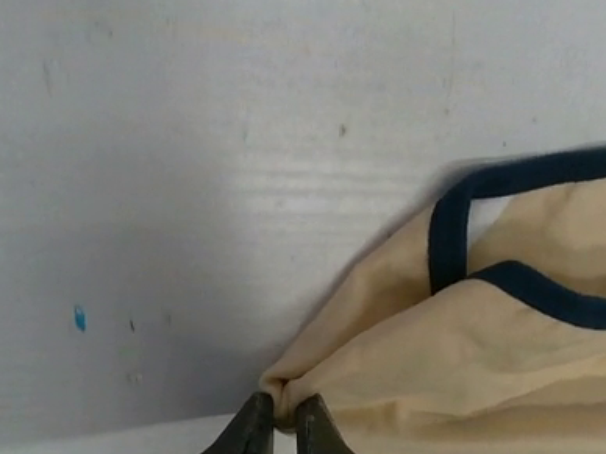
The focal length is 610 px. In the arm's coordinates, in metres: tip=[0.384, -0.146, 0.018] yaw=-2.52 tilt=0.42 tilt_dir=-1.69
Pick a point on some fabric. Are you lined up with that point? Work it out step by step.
Fabric: at (573, 350)
Spot straight below the gripper: (288, 401)
Error right in the picture ~ 0.082 m
Error up in the picture ~ -0.001 m
Picture right, in the arm's axes = (cos(yaw), sin(yaw)) = (cos(-2.52), sin(-2.52)) = (-0.813, -0.582)
Picture up, in the arm's axes = (-sin(yaw), cos(yaw)) = (0.582, -0.813)
Move = error right * picture right + error up * picture up = 0.082 * (-0.813, -0.582) + (-0.001) * (0.582, -0.813) = (-0.067, -0.047) m
New position = tip + move = (0.384, -0.146) + (-0.067, -0.047) = (0.317, -0.193) m
Length of the move = sqrt((-0.067)**2 + (-0.047)**2) = 0.082 m
Lined up (within 0.02 m)? 0.082 >= 0.02, so no
